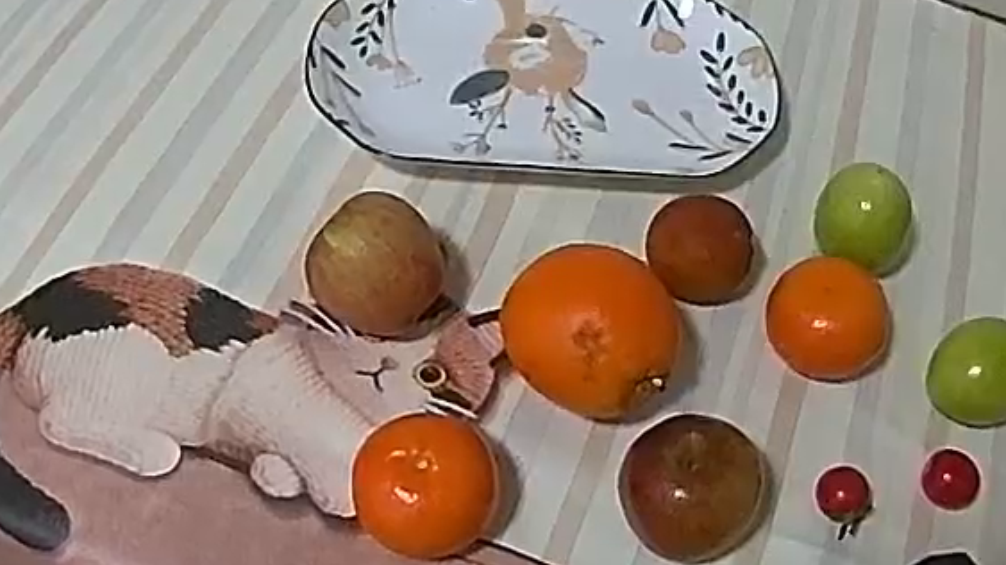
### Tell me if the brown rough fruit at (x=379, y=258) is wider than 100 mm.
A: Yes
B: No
B: No

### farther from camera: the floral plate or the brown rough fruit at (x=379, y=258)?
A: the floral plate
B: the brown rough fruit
A: the floral plate

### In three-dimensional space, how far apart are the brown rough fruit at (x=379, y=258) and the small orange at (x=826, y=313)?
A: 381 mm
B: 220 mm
B: 220 mm

